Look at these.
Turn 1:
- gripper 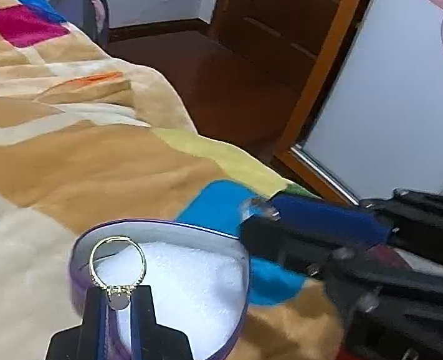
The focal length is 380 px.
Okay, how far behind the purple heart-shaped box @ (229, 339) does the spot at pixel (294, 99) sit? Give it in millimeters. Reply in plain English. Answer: That's about 1706 mm.
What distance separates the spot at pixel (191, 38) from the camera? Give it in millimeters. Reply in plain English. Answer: Roughly 2077 mm from the viewpoint.
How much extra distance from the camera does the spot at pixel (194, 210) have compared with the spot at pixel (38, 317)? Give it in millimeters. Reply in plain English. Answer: Around 96 mm deeper.
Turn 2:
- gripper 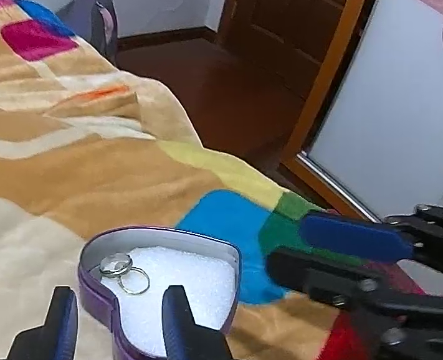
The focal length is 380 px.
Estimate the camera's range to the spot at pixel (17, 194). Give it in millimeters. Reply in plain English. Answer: 257 mm or so.
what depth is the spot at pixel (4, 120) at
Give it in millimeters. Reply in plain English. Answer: The spot at pixel (4, 120) sits about 309 mm away.
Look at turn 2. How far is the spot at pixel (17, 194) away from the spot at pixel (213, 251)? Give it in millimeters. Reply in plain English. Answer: Approximately 151 mm.
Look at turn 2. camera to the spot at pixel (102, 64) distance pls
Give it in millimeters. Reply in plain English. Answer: I'd estimate 601 mm.
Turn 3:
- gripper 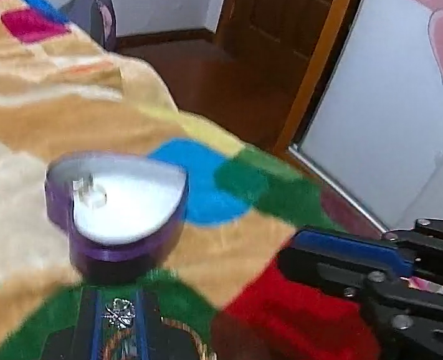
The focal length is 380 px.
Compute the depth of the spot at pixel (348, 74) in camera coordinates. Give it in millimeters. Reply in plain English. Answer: Looks like 1158 mm.
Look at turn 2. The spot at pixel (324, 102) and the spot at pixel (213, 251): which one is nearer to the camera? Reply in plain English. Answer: The nearer one is the spot at pixel (213, 251).
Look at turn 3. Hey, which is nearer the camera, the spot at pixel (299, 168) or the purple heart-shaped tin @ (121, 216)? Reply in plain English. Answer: The purple heart-shaped tin @ (121, 216) is closer to the camera.
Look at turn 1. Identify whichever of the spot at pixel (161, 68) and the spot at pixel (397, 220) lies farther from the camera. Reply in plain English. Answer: The spot at pixel (161, 68) sits farther back.
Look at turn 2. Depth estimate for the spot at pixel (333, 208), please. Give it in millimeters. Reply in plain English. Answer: It's roughly 1318 mm from the lens.
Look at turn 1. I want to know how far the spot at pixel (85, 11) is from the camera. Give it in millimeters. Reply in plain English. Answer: Looks like 1214 mm.
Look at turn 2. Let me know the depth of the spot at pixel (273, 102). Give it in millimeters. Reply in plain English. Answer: Approximately 1827 mm.
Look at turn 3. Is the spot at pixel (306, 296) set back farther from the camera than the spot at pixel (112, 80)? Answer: no
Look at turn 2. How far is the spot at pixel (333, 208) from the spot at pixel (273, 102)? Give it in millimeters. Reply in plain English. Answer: Around 701 mm.
